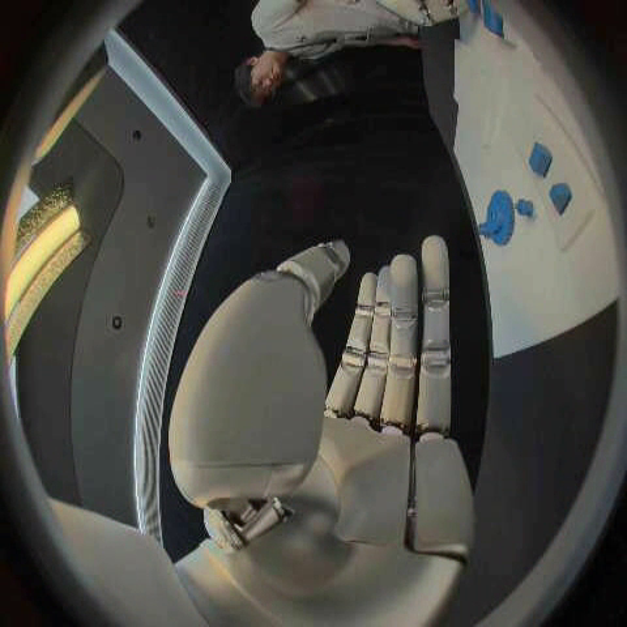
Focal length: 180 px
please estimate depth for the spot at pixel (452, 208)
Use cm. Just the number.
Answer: 52.8
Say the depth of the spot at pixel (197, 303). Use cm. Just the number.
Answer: 107.0
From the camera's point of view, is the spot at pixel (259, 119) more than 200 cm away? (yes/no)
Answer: No
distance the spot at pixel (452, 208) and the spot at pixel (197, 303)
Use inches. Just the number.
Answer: 58.6
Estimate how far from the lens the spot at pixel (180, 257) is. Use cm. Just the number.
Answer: 116.3
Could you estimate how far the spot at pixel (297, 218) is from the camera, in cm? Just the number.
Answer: 85.5
